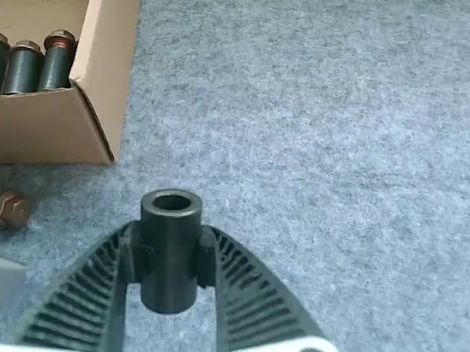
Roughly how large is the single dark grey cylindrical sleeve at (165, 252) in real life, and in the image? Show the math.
Physical size ≈ 3.9 cm
Edge pixels: (164, 314), (168, 189)
Apparent size = sqrt((168 - 164)^2 + (314 - 189)^2) = 125 px
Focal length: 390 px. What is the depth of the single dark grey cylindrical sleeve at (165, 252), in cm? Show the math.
Depth = focal length * physical size / apparent size = 390 * 3.9 / 125 = 12.2 cm
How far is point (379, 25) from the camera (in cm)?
25.9
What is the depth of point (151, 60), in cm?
24.6
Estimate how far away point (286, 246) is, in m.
0.18
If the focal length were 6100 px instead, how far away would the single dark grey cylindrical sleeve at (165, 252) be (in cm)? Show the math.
Depth = focal length * physical size / apparent size = 6100 * 3.9 / 125 = 190.3 cm
